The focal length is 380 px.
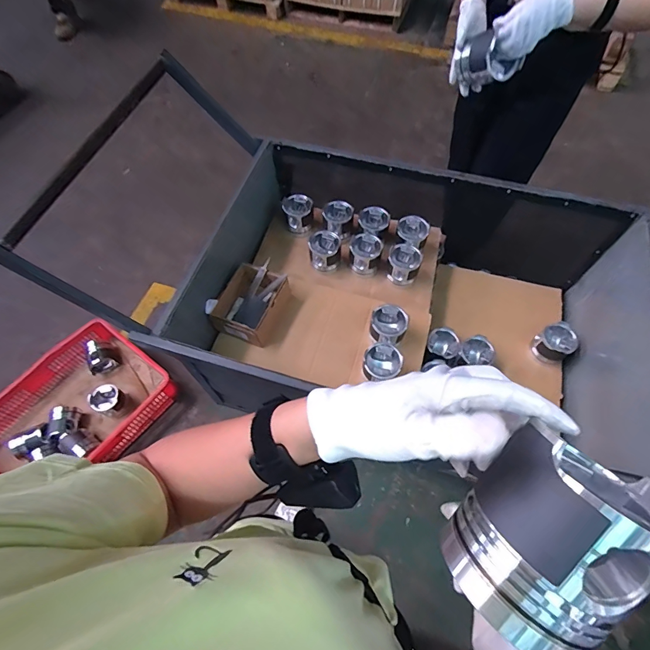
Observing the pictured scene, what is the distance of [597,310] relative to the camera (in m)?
1.104

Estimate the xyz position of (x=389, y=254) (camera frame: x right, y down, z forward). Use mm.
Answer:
(191, -210, 1145)

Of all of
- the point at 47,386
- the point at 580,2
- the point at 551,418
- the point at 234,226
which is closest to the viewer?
the point at 551,418

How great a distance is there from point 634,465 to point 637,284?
0.451m

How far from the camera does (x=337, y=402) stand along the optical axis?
0.872 ft

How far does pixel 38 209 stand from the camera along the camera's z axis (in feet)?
2.603

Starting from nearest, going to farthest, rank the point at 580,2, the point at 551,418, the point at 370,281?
the point at 551,418 < the point at 580,2 < the point at 370,281

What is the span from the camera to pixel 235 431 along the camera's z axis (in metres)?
0.310

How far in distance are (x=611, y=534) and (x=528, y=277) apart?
4.581ft

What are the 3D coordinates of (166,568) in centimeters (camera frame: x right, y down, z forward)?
(-8.3, 12.7, 20.0)

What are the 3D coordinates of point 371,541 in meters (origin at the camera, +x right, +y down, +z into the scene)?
(0.150, 0.697, 1.234)

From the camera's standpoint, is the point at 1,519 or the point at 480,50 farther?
the point at 480,50

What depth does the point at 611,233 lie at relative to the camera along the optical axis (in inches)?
42.98

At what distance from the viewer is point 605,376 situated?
3.293 ft

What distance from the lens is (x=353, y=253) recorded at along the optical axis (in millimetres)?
1188

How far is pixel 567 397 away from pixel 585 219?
0.523 metres

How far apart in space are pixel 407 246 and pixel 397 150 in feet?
3.895

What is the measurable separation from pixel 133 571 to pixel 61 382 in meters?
1.584

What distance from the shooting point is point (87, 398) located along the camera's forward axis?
4.450ft

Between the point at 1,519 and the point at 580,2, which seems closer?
the point at 1,519

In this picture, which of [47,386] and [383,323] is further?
[47,386]

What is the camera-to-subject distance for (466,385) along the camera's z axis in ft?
0.795

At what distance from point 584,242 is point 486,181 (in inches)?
15.11
